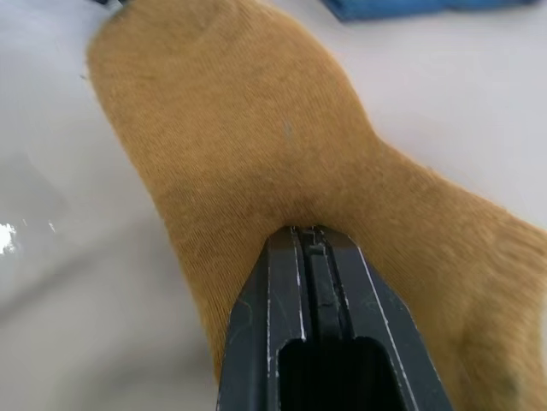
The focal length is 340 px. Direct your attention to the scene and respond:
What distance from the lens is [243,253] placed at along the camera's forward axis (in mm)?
91

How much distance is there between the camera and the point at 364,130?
0.320 feet

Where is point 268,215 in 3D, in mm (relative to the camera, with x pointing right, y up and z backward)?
(0, -3, -94)

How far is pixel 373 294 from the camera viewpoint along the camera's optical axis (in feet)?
0.207

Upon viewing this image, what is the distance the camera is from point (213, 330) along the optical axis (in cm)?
8.2

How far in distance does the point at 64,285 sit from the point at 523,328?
0.374 ft

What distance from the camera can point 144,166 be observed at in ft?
0.321

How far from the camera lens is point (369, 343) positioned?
0.056m

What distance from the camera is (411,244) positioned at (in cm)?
8.8

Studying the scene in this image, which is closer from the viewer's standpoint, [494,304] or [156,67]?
[494,304]

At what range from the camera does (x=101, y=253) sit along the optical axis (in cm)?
9.4

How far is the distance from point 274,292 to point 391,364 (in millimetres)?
23

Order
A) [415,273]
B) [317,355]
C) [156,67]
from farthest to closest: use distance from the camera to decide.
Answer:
[156,67] > [415,273] > [317,355]

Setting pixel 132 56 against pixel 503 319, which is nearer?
pixel 503 319

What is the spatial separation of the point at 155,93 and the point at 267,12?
44 mm

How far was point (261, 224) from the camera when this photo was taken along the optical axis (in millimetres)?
93

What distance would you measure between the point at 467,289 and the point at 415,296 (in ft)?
0.038

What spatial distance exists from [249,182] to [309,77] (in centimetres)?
3.7

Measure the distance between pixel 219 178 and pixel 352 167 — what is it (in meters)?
0.038

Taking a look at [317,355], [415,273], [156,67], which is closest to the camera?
[317,355]

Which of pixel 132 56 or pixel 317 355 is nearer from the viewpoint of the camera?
pixel 317 355

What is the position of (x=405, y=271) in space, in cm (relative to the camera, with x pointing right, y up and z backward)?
(3.6, -1.7, -8.7)

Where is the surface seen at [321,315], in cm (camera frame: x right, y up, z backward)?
(1.0, -2.0, -6.1)
